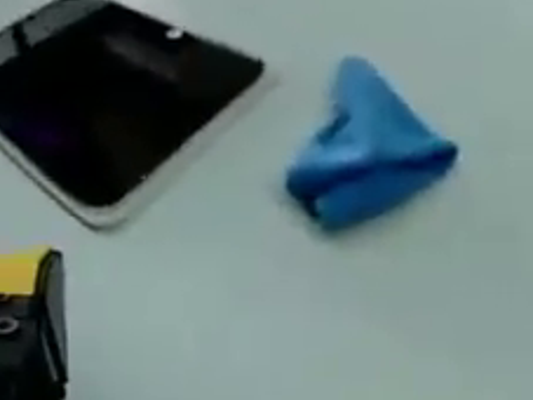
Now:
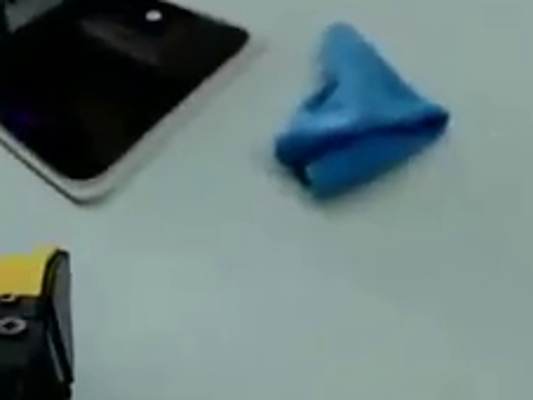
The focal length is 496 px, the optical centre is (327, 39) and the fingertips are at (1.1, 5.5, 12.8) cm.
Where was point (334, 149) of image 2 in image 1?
[344, 182]
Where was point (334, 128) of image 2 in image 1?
[346, 162]
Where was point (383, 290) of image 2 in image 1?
[388, 321]
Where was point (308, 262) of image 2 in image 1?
[316, 292]
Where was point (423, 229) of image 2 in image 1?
[429, 262]
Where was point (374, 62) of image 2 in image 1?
[386, 96]
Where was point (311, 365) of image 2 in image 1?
[314, 392]
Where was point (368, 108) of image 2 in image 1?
[379, 142]
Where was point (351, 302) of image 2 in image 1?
[355, 332]
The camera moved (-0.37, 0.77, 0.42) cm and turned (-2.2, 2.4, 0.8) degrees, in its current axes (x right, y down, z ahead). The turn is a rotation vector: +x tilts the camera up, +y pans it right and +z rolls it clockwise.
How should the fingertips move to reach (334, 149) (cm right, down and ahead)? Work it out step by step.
In image 1: (344, 182)
Lens distortion: too large to triangulate
Depth ~ 23.0 cm
Right of the camera = (x - centre x) * depth / focal length = (334 - 327) * 23.0 / 496 = 0.3 cm
Down from the camera = (y - centre y) * depth / focal length = (149 - 39) * 23.0 / 496 = 5.1 cm
From the fingertips = (right, down, depth) - fingertips = (0.3, 5.1, 23.0) - (1.1, 5.5, 12.8) = (-0.8, -0.4, 10.2) cm
Between the fingers? no
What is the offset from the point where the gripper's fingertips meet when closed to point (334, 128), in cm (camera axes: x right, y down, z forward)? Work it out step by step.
In image 1: (346, 162)
Lens distortion: too large to triangulate
Depth ~ 23.2 cm
Right of the camera = (x - centre x) * depth / focal length = (334 - 327) * 23.2 / 496 = 0.3 cm
Down from the camera = (y - centre y) * depth / focal length = (128 - 39) * 23.2 / 496 = 4.2 cm
From the fingertips = (right, down, depth) - fingertips = (0.3, 4.2, 23.2) - (1.1, 5.5, 12.8) = (-0.8, -1.3, 10.4) cm
Between the fingers? no
